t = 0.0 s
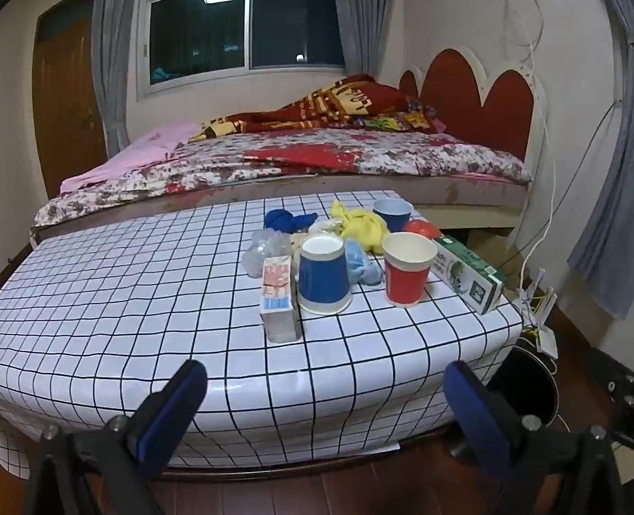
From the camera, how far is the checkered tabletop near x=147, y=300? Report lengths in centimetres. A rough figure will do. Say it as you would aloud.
Thirty-seven centimetres
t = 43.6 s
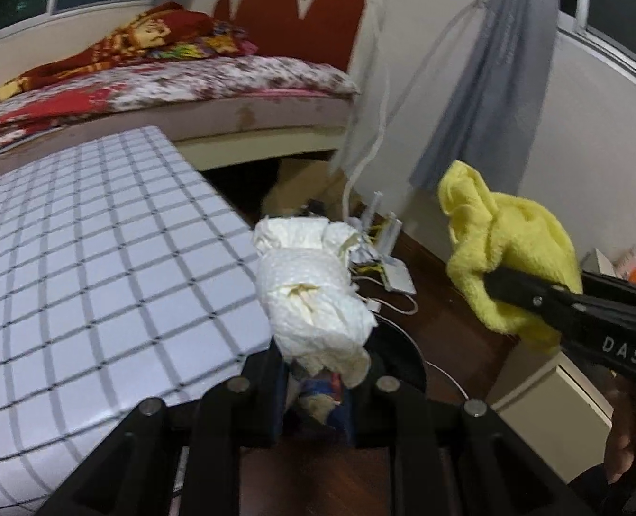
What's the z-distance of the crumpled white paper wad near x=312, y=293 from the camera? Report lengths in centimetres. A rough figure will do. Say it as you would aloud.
Ten centimetres
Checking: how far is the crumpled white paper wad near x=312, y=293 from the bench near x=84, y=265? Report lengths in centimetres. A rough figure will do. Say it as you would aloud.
Twenty-three centimetres
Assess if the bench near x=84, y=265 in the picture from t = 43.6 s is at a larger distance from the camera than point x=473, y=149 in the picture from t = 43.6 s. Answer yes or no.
No
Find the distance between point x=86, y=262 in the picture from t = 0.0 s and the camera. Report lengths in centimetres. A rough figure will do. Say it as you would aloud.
Forty-seven centimetres
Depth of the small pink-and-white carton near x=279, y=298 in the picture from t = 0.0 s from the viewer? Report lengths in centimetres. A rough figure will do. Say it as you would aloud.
Thirty centimetres
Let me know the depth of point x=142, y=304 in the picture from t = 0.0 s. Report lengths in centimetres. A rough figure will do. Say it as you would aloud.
Thirty-six centimetres
